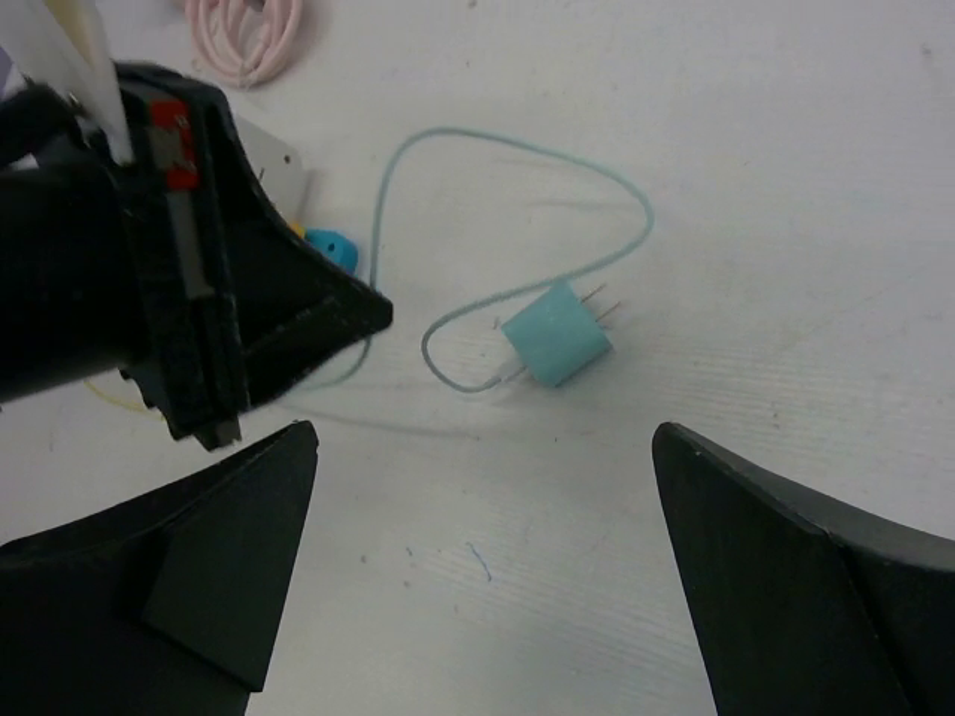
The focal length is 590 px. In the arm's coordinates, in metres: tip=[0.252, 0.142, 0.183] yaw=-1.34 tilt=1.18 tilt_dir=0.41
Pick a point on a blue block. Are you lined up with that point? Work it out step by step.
Blue block: at (555, 336)
Going straight down, the gripper lands at: (618, 483)
Error right in the image ≈ -0.023 m
Error up in the image ≈ 0.072 m
Image right, in the arm's axes = (cos(yaw), sin(yaw)) = (cos(-1.34), sin(-1.34)) = (0.229, -0.973)
Image up, in the arm's axes = (-sin(yaw), cos(yaw)) = (0.973, 0.229)
Move = error right × image right + error up × image up = -0.023 × (0.229, -0.973) + 0.072 × (0.973, 0.229) = (0.065, 0.039) m
New position = tip + move = (0.252, 0.142) + (0.065, 0.039) = (0.317, 0.181) m
Length of the move = √(0.065² + 0.039²) = 0.076 m
Lined up (within 0.02 m)? 0.076 ≥ 0.02, so no
